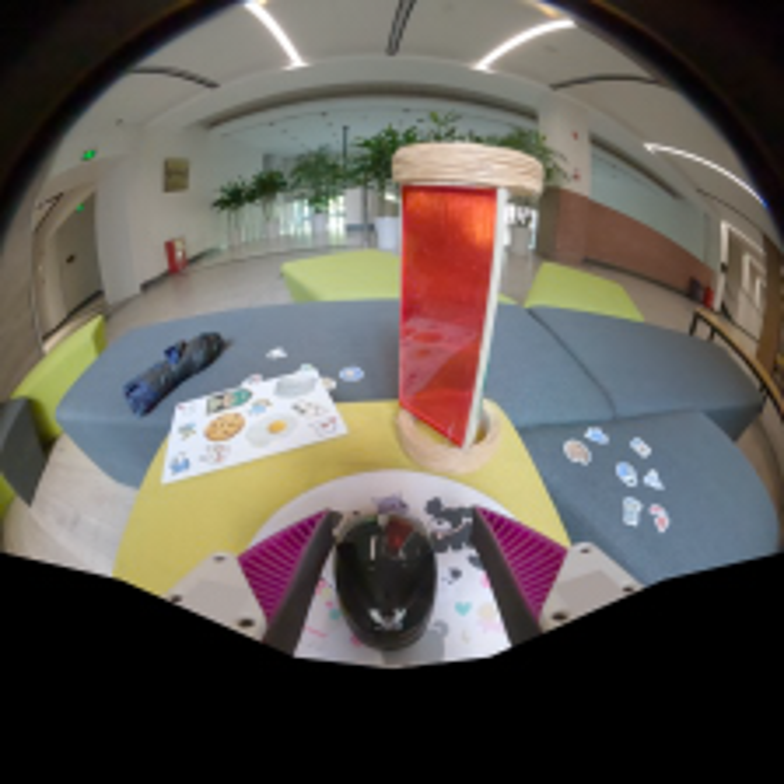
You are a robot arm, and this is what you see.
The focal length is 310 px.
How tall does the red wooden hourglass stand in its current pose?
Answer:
246 mm
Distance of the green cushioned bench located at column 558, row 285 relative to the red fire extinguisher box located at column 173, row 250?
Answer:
5261 mm
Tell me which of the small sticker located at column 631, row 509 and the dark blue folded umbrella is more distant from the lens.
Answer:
the dark blue folded umbrella
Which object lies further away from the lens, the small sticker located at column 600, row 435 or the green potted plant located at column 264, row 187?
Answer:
the green potted plant
